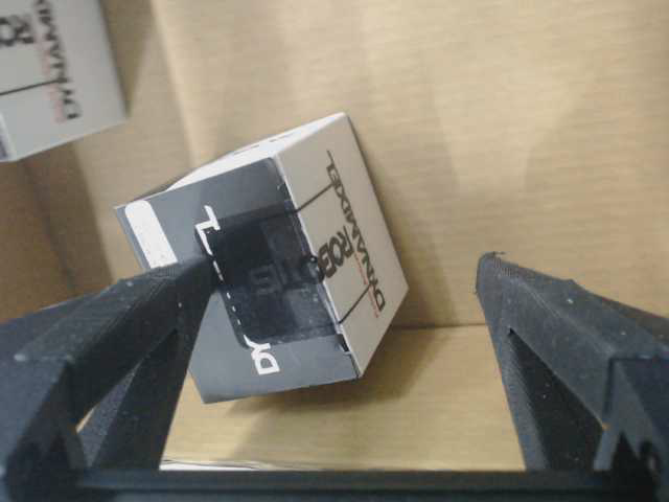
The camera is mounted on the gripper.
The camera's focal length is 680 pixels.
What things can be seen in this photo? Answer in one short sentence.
Two small printed boxes, a brown cardboard surface around them, and the dark fingers of a gripper.
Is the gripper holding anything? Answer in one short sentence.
No, its fingers are apart and it isn't gripping anything.
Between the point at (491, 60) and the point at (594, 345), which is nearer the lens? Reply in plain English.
For the point at (594, 345) versus the point at (491, 60), closer to the camera is the point at (594, 345).
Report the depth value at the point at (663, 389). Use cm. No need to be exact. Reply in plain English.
The camera is separated from the point at (663, 389) by 8 centimeters.
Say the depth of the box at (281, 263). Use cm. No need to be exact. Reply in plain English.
From the viewpoint of this photo, the box at (281, 263) is 15 centimeters away.
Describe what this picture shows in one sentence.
A dark gripper with its fingers apart is over a black and white Dynamixel box on brown cardboard, with part of another similar box at the top left.
